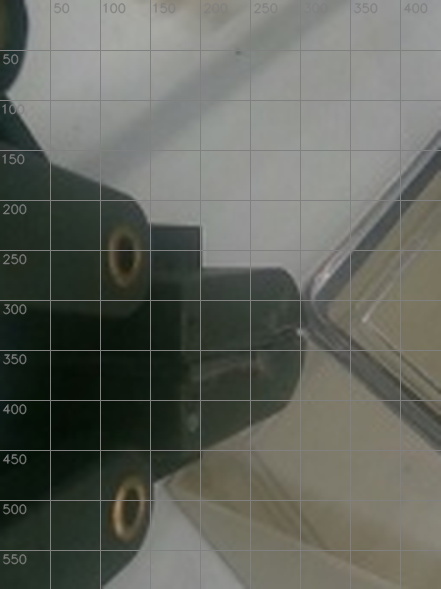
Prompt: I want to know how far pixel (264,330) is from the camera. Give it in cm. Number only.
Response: 10.2

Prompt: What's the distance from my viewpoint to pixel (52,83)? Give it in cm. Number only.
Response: 16.5

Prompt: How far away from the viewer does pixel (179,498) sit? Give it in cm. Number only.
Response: 17.7

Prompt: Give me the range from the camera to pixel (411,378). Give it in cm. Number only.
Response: 10.1

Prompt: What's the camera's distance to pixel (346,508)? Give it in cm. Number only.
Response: 20.9

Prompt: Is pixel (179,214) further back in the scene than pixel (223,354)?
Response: Yes.

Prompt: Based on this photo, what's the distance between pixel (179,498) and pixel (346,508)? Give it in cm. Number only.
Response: 5.7

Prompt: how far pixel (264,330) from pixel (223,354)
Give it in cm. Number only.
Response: 1.3

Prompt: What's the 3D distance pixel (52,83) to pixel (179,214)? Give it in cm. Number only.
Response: 4.2

